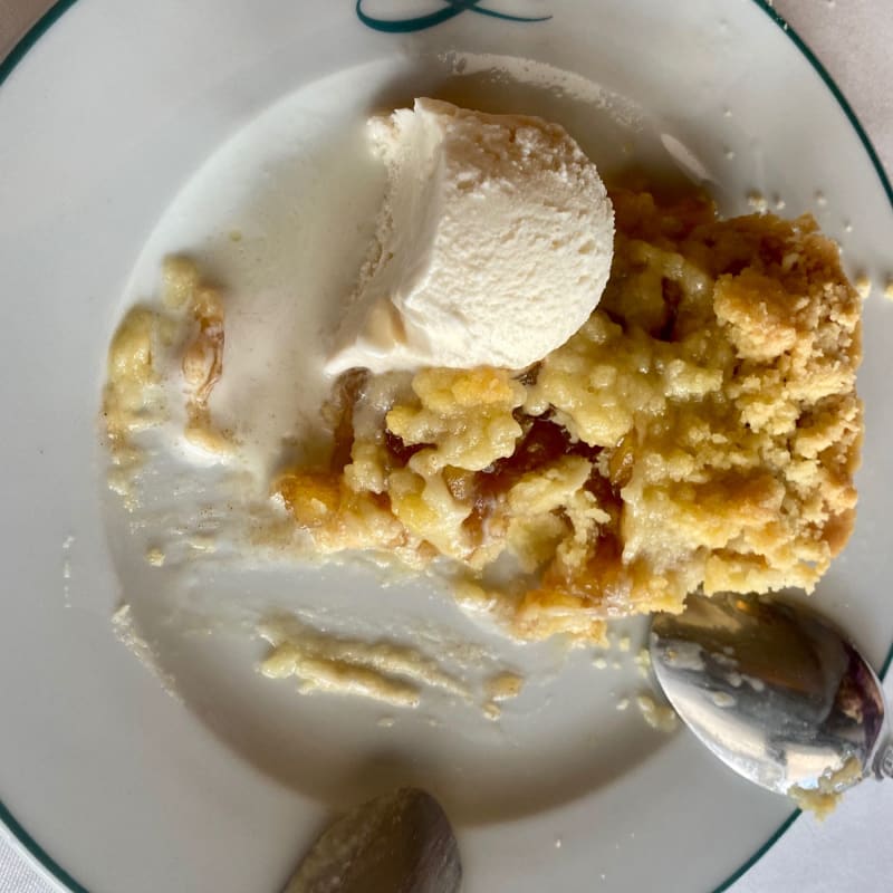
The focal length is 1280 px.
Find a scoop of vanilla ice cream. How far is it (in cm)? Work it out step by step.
Location: (476, 242)
Endpoints: (389, 370), (556, 124)
Size in pixels = √((556 - 389)² + (370 - 124)²) = 297 px
Real size ≈ 5.7 cm
Distance = focal length · real size / size in pixels = 1280 · 5.7 / 297 = 24.6 cm
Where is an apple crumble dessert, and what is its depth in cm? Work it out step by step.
Location: (622, 435)
Endpoints: (314, 547), (858, 346)
Size in pixels = √((858 - 314)² + (547 - 346)²) = 580 px
Real size ≈ 11.8 cm
Distance = focal length · real size / size in pixels = 1280 · 11.8 / 580 = 26.0 cm
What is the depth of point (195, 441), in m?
0.268
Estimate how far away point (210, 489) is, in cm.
27.4
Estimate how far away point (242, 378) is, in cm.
27.2
